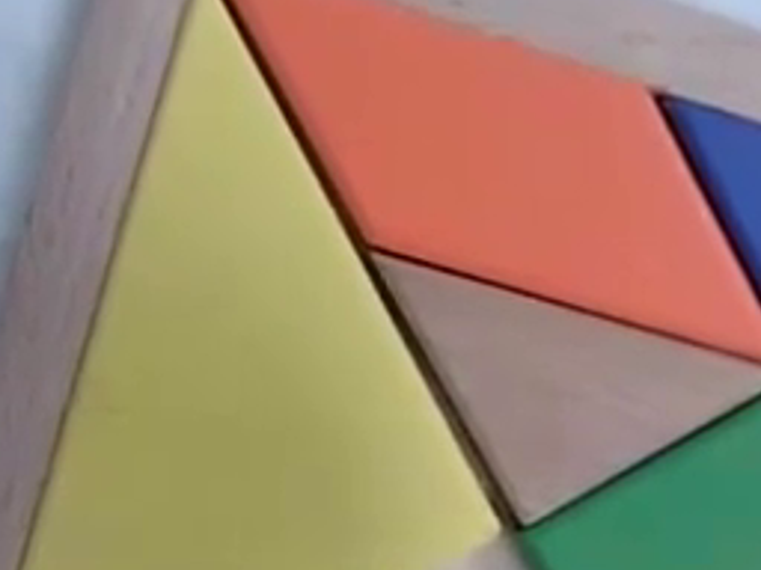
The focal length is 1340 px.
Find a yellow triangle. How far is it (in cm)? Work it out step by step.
Location: (260, 470)
Endpoints: (73, 402), (498, 527)
Apparent size = sqrt((498 - 73)**2 + (527 - 402)**2) = 443 px
True size ~ 5.0 cm
Distance from the camera = focal length * true size / apparent size = 1340 * 5.0 / 443 = 15.1 cm
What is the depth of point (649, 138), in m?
0.153
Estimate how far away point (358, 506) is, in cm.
15.5
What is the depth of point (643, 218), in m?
0.153
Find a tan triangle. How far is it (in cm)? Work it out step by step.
Location: (566, 396)
Endpoints: (520, 519), (581, 311)
Apparent size = sqrt((581 - 520)**2 + (519 - 311)**2) = 217 px
True size ~ 2.5 cm
Distance from the camera = focal length * true size / apparent size = 1340 * 2.5 / 217 = 15.4 cm
